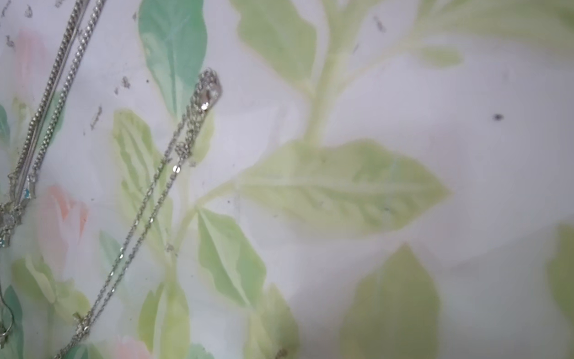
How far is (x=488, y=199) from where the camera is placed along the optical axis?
0.087 metres

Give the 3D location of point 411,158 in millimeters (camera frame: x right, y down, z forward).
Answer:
(34, -5, 93)

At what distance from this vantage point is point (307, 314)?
10.2cm

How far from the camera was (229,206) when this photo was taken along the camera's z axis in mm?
110

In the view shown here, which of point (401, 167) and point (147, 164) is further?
point (147, 164)

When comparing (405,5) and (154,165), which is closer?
(405,5)

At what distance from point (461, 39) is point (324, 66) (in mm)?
34

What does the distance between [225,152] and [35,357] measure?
166 mm

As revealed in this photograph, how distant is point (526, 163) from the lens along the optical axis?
0.085 m

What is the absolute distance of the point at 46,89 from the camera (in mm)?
137

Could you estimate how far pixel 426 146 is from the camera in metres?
0.091

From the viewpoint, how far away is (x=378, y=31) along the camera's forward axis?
95 mm

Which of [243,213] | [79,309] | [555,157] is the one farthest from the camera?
[79,309]

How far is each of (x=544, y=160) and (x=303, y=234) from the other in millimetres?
62

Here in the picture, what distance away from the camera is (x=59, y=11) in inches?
5.35

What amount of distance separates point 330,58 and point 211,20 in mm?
45

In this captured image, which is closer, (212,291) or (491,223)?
(491,223)

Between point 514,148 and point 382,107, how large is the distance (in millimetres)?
33

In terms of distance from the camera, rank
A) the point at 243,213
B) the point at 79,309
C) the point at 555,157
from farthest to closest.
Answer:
the point at 79,309
the point at 243,213
the point at 555,157

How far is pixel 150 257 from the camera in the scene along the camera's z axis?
4.81 inches

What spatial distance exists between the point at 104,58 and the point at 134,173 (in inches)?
1.87

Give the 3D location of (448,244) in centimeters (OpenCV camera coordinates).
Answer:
(4.3, 1.7, 9.0)

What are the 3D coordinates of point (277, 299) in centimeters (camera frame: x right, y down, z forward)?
(-0.4, 4.0, 10.5)
